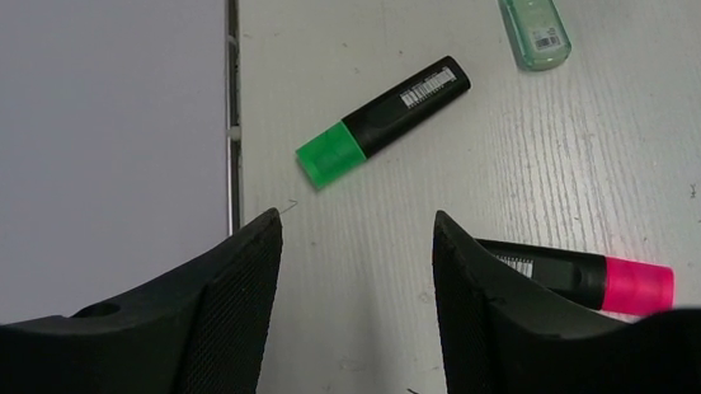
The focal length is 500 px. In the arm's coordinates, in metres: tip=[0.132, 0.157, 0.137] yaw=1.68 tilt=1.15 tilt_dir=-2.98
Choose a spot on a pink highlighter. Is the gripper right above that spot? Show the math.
Pink highlighter: pixel (602, 284)
Going straight down, the gripper lands at: (392, 257)
Offset right in the picture ≈ 0.104 m
Offset up in the picture ≈ -0.014 m
Picture right, in the arm's axes = (cos(yaw), sin(yaw)) = (cos(1.68), sin(1.68)) = (-0.109, 0.994)
Picture up, in the arm's axes = (-sin(yaw), cos(yaw)) = (-0.994, -0.109)
Move = offset right · picture right + offset up · picture up = 0.104 · (-0.109, 0.994) + (-0.014) · (-0.994, -0.109) = (0.003, 0.105) m
Goal = tip + move = (0.132, 0.157) + (0.003, 0.105) = (0.135, 0.262) m
Distance to move = √(0.003² + 0.105²) = 0.105 m
Lined up (within 0.02 m)? 0.105 ≥ 0.02, so no
